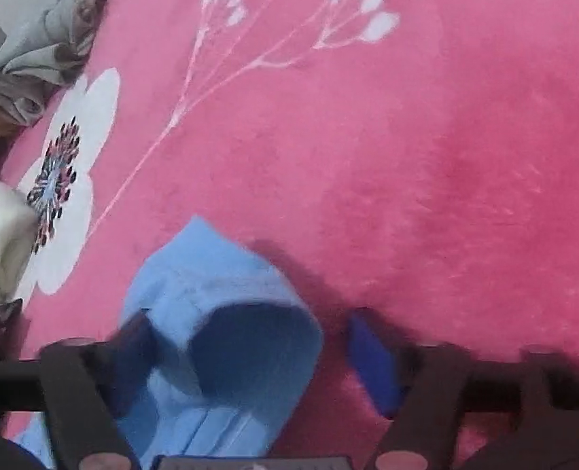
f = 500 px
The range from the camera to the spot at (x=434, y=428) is 6.8 cm.
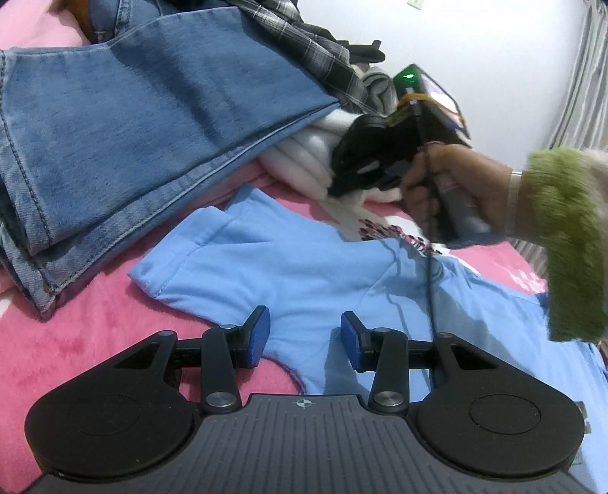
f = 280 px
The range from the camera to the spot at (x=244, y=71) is 21.3 cm.
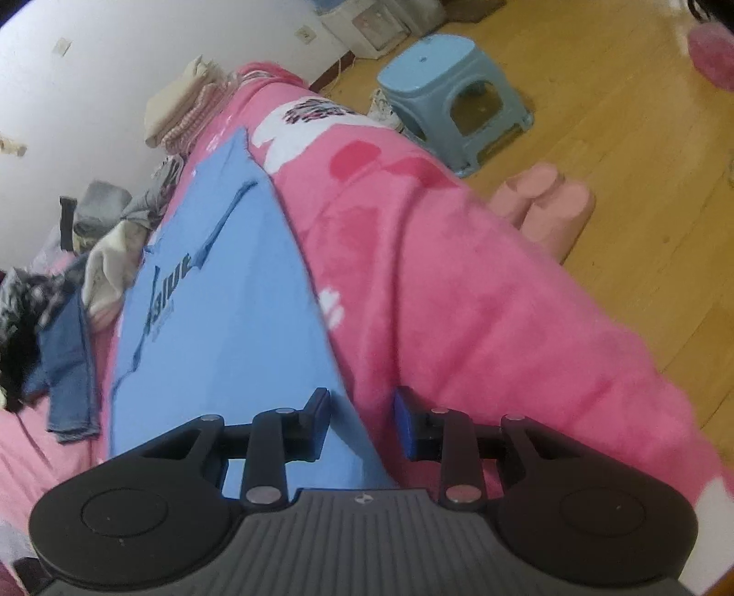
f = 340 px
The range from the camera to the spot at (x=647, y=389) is 10.5 cm.
